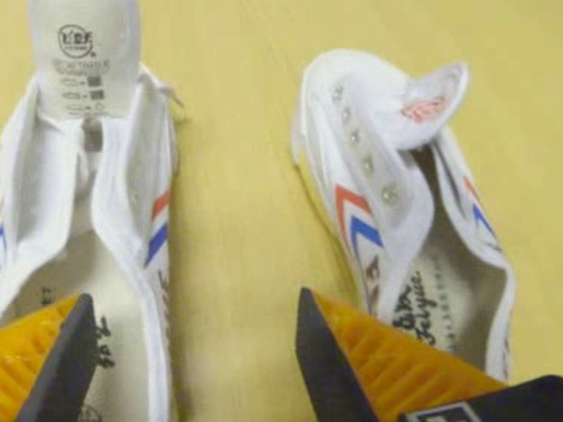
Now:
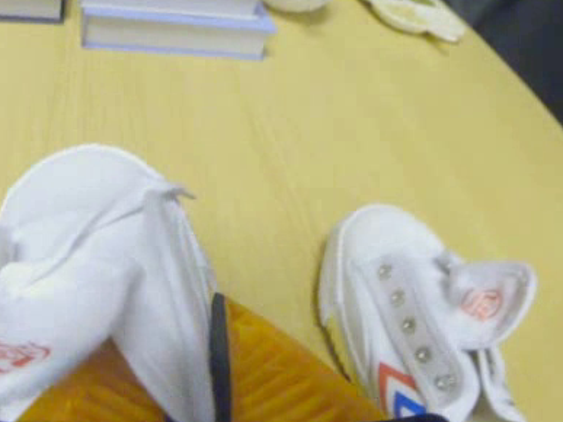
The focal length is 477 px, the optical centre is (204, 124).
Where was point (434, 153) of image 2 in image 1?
[432, 28]
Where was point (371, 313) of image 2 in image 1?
[327, 134]
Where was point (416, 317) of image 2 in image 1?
[360, 128]
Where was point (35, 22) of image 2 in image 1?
out of view
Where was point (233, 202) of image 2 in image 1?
[220, 68]
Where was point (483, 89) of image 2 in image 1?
out of view
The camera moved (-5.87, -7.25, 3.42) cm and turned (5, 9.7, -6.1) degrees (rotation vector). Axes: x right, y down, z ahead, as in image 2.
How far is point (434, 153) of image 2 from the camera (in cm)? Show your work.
Match in image 1: (432, 28)
Lens distortion: too large to triangulate
Estimated depth: about 38.1 cm
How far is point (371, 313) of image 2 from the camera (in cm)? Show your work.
Match in image 1: (327, 134)
Lens distortion: too large to triangulate
Estimated depth: about 19.6 cm
